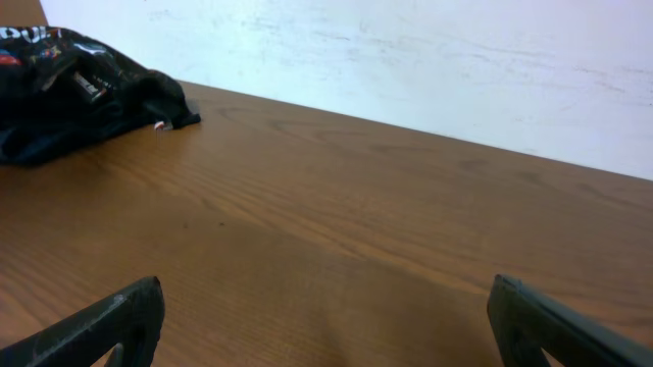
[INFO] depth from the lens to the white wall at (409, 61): 54.9 centimetres
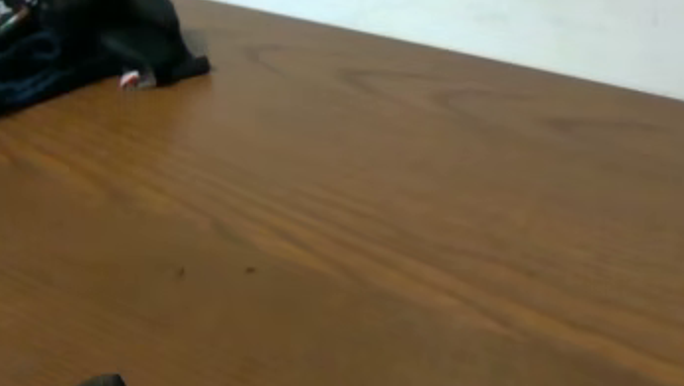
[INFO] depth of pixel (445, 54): 63.4 centimetres
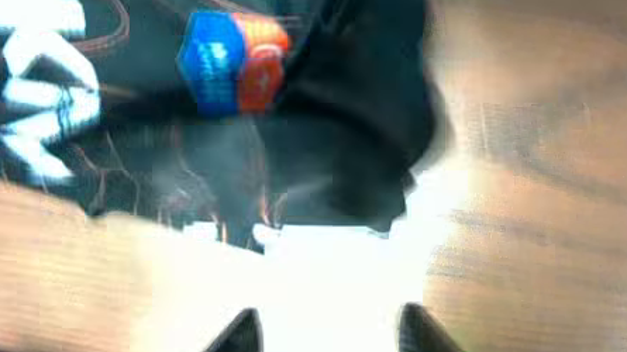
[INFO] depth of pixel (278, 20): 13.9 centimetres
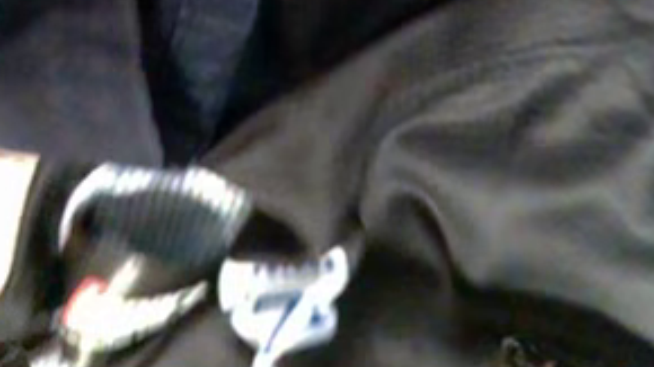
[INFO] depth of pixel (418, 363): 17.0 centimetres
